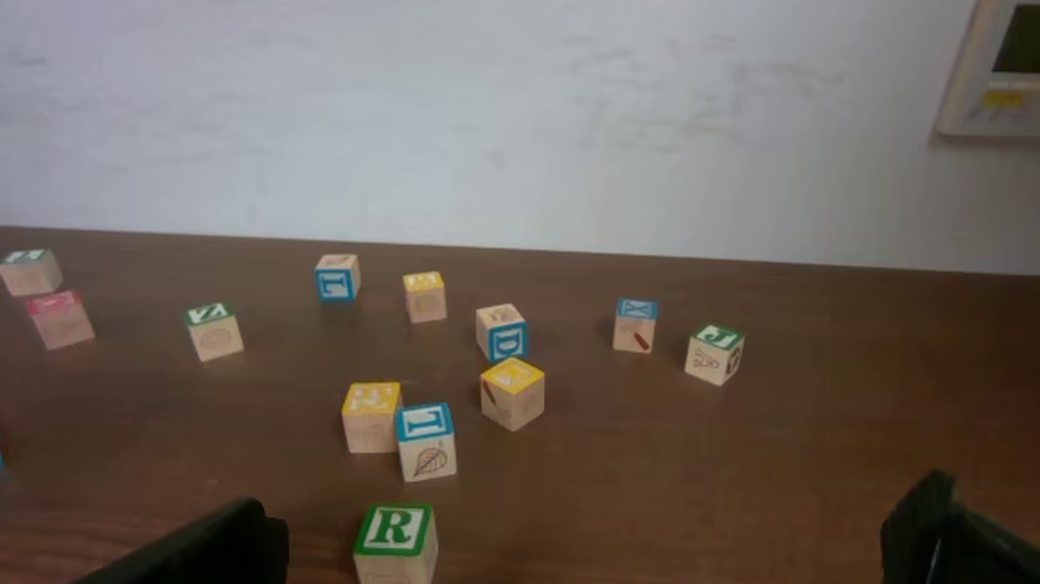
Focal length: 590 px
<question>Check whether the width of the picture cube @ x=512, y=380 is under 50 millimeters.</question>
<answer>Yes</answer>
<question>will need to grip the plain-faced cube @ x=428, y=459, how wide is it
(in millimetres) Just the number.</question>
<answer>30</answer>
